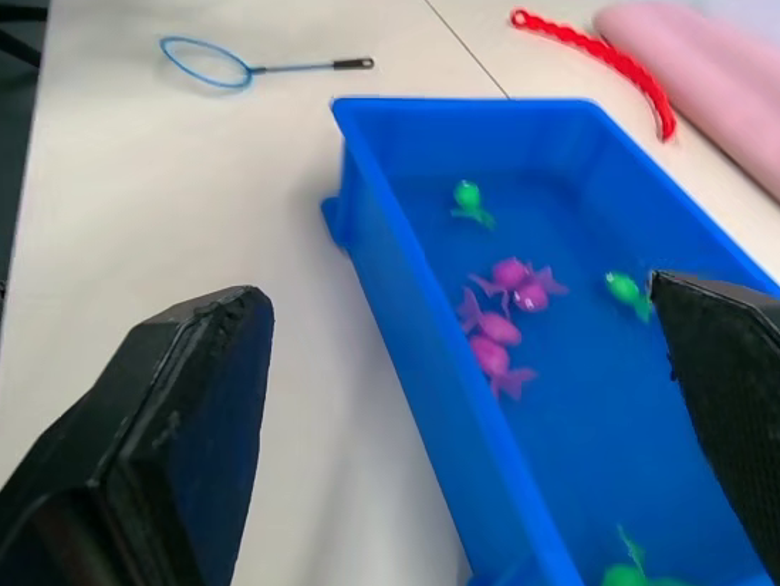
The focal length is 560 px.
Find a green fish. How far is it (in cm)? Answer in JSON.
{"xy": [621, 286], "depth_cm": 35.0}
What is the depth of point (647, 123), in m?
0.614
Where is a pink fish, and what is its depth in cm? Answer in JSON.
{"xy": [492, 325], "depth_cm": 31.3}
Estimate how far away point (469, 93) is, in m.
0.555
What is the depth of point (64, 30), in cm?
46.8
